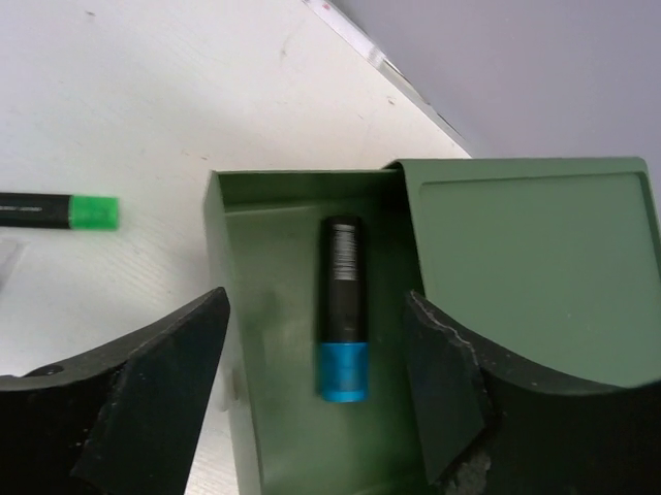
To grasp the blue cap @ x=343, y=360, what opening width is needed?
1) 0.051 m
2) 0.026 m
2
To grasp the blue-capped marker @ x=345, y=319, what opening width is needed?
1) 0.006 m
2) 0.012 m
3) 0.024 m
3
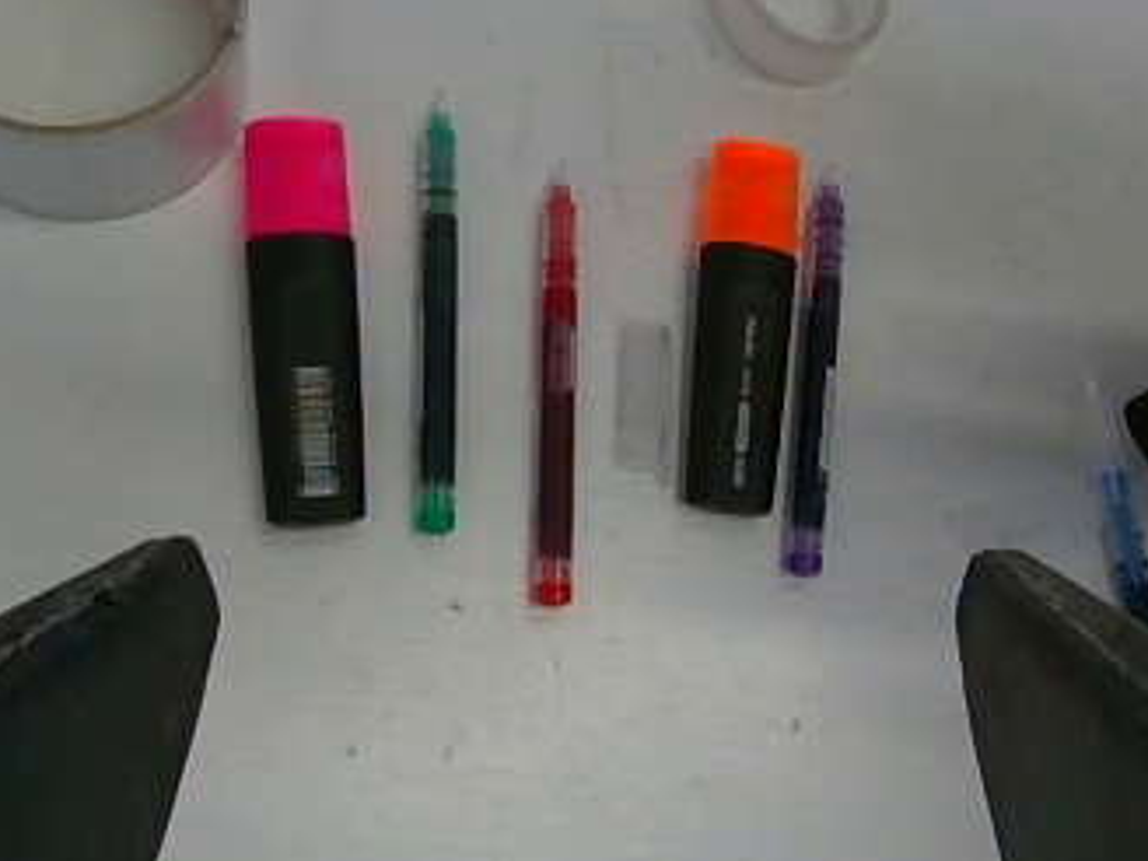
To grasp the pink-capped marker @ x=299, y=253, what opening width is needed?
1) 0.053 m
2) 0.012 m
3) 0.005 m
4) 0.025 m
4
